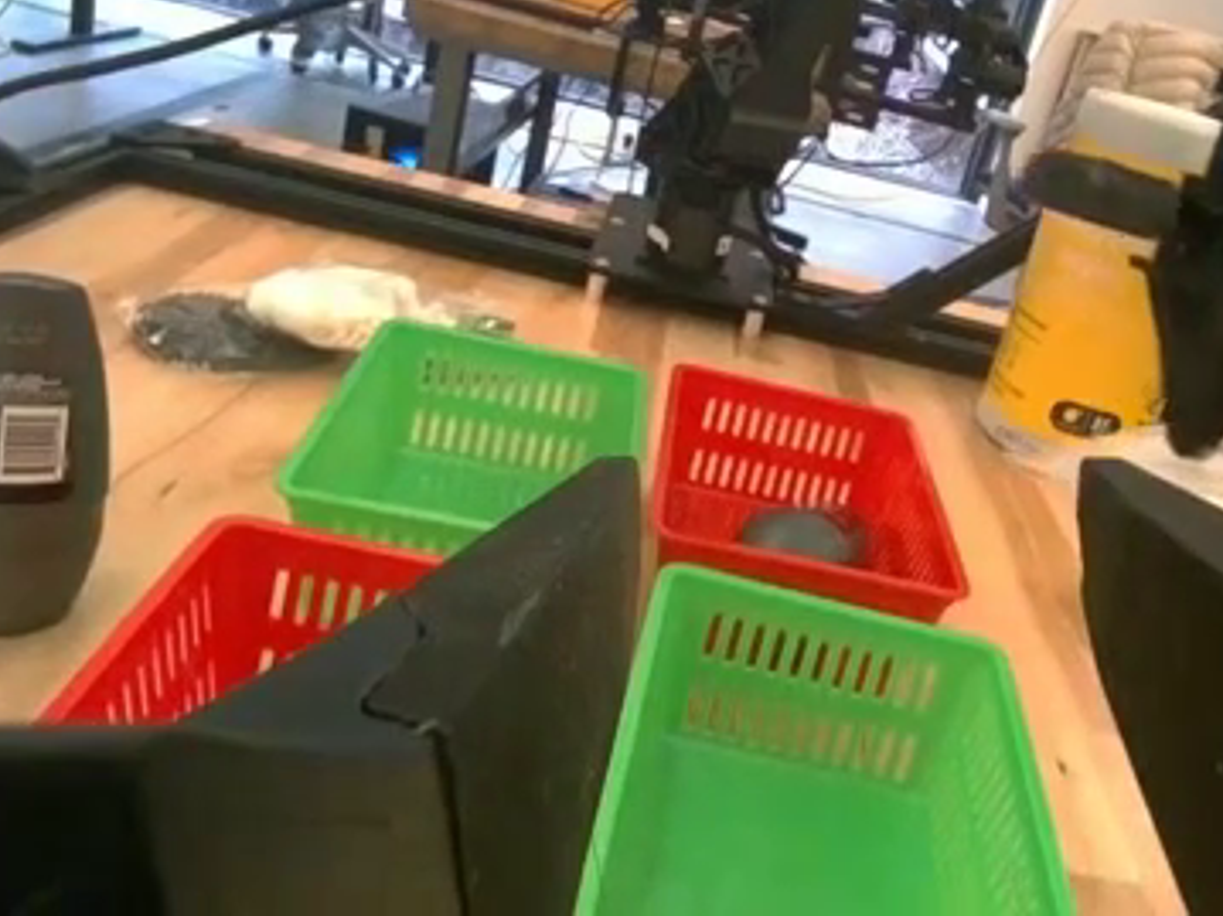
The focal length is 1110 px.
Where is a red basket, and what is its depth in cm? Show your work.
Position in the image: (267, 587)
Edge pixels: (42, 713), (339, 538)
Span in pixels = √((339 − 42)² + (713 − 538)²) = 345 px
Physical span ≈ 8.8 cm
Distance from the camera = focal length × physical span ÷ span in pixels = 1110 × 8.8 ÷ 345 = 28.3 cm
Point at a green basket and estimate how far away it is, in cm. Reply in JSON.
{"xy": [826, 784], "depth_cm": 35.3}
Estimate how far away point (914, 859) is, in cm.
33.3
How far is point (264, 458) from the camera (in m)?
0.452
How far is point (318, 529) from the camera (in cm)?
31.9
